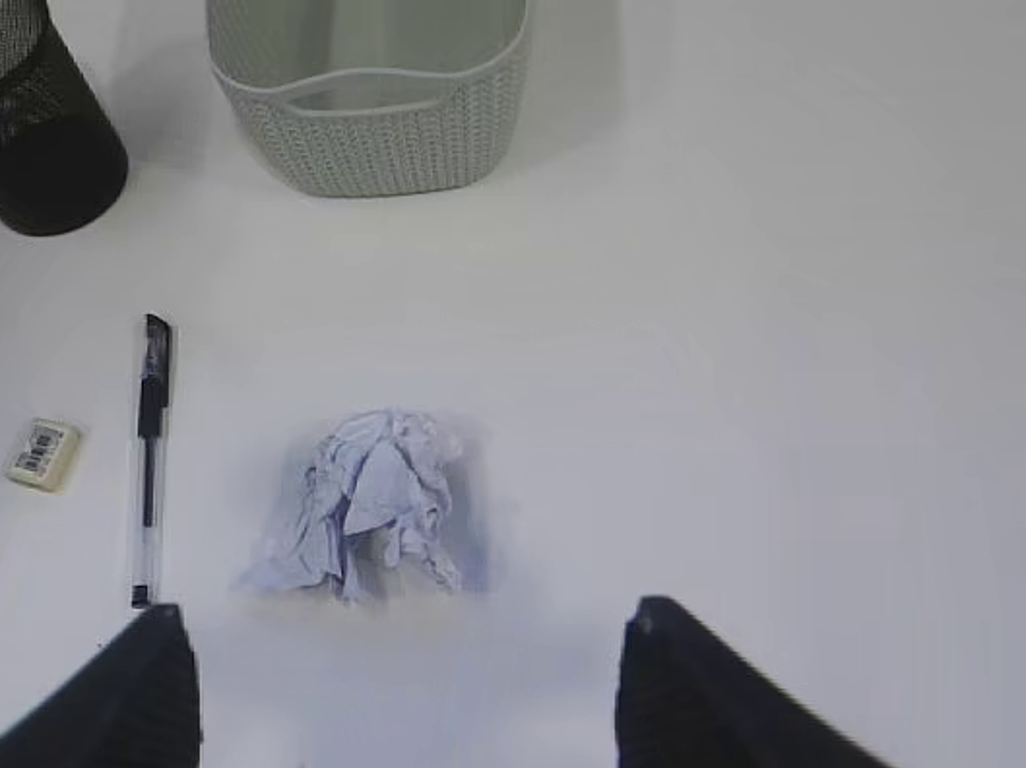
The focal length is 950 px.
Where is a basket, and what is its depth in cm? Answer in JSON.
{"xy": [369, 97], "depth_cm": 42.4}
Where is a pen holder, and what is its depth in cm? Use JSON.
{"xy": [28, 163], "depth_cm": 47.6}
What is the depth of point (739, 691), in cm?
9.3
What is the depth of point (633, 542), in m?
0.408
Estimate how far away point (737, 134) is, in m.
0.489
